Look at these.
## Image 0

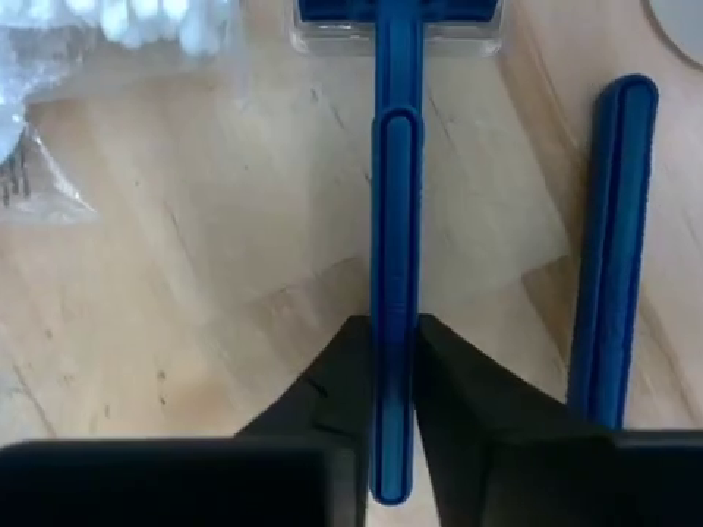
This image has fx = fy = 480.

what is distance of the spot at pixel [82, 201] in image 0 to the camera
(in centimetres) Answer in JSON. {"result_cm": 10.9}
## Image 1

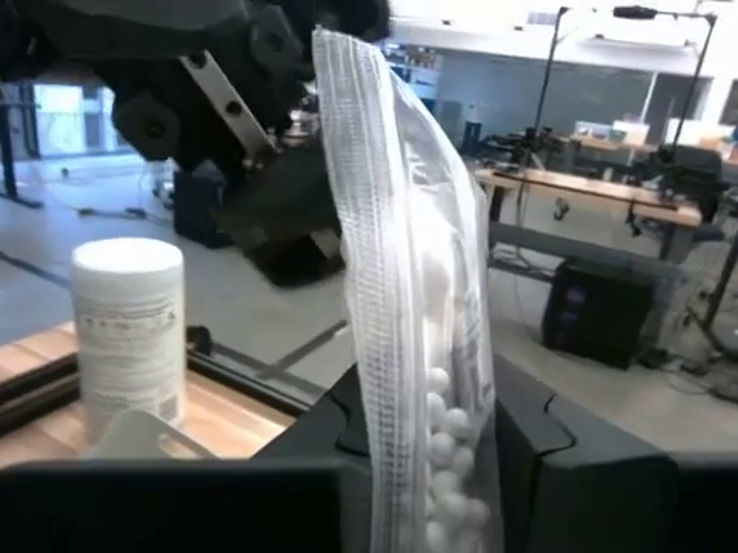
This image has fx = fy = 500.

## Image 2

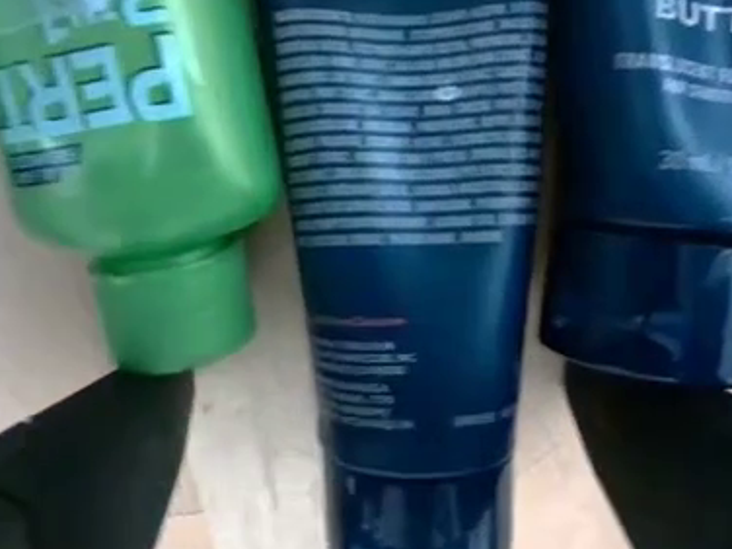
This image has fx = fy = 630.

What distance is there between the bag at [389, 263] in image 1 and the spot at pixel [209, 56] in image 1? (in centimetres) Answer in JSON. {"result_cm": 13.6}
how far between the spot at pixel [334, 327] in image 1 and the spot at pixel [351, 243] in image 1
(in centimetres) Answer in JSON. {"result_cm": 293.0}
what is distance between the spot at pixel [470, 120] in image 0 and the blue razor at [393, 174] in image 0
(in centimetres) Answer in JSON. {"result_cm": 2.5}
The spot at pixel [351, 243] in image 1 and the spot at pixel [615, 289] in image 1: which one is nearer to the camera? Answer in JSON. {"result": "spot at pixel [351, 243] in image 1"}
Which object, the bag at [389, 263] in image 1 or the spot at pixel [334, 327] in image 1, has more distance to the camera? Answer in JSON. {"result": "spot at pixel [334, 327] in image 1"}
